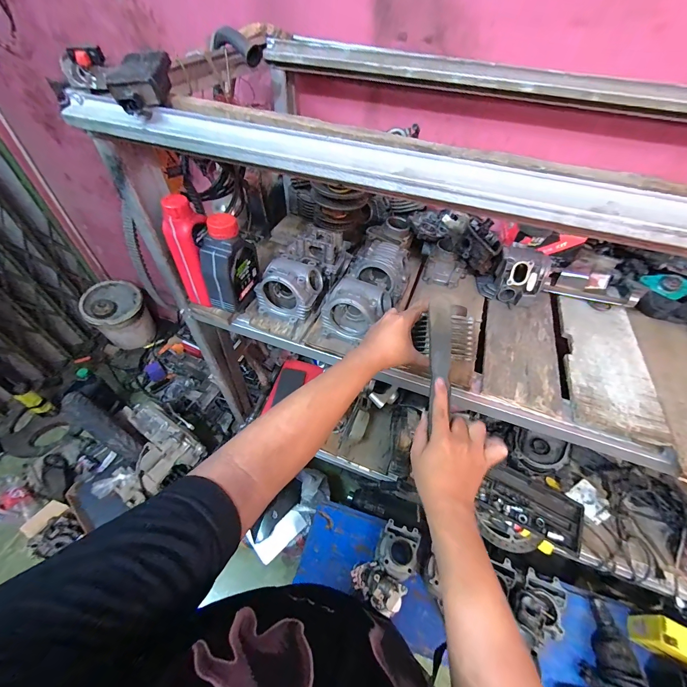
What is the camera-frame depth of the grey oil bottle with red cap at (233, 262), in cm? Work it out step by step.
Edges: (220, 212), (238, 311)
Real size parallel to the image plane ~ 20.8 cm
Size in the image = sqrt((238 - 220)**2 + (311 - 212)**2) = 101 px
Focal length ~ 320 px
Distance = focal length * real size / size in the image = 320 * 20.8 / 101 = 65.9 cm
